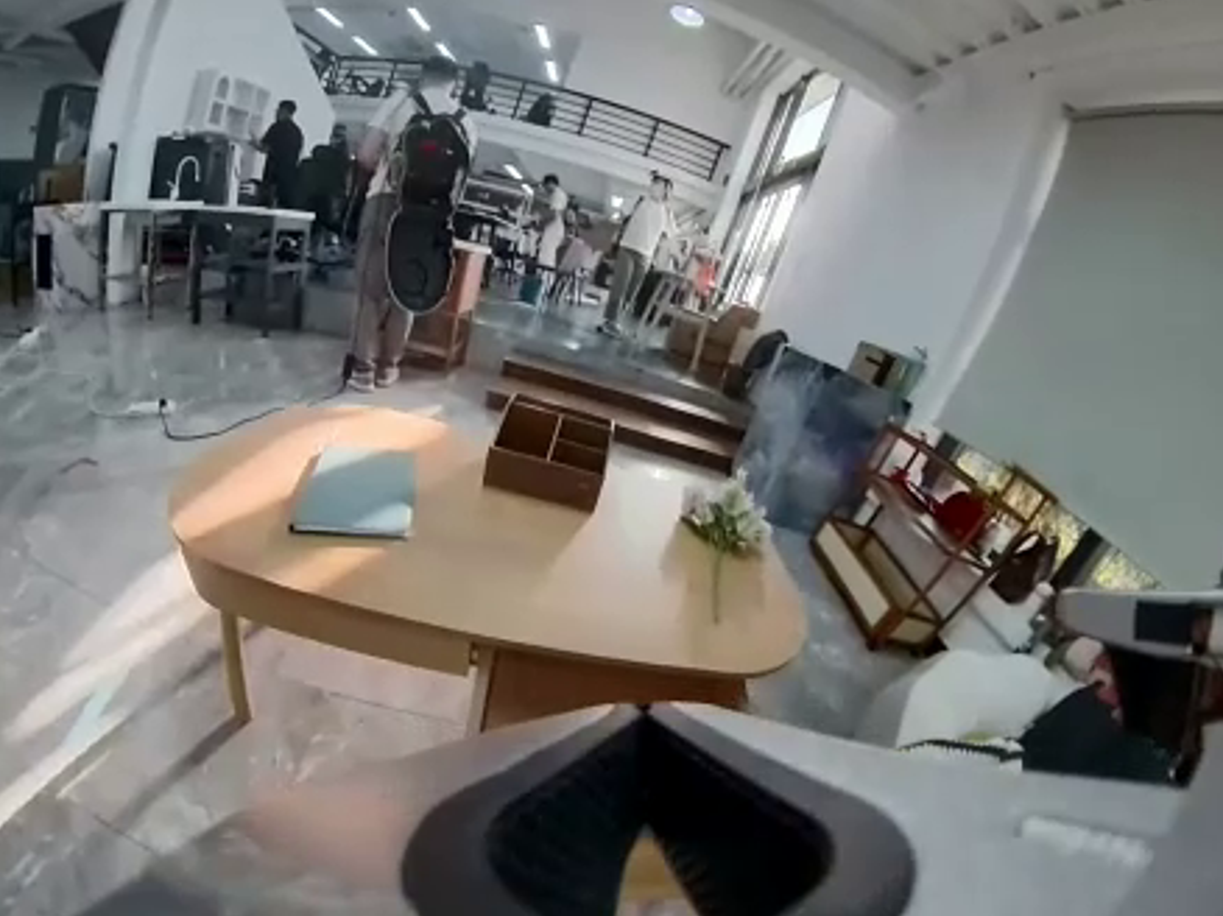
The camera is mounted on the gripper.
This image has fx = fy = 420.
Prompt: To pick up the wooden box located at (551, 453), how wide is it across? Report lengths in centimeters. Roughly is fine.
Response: I'd estimate 20 centimeters.

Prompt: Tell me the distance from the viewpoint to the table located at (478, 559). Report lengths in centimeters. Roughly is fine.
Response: The depth is 51 centimeters.

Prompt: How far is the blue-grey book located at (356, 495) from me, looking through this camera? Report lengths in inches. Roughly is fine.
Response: Roughly 20 inches from the viewpoint.

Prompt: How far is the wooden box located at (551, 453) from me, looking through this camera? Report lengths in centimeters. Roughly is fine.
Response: About 66 centimeters.

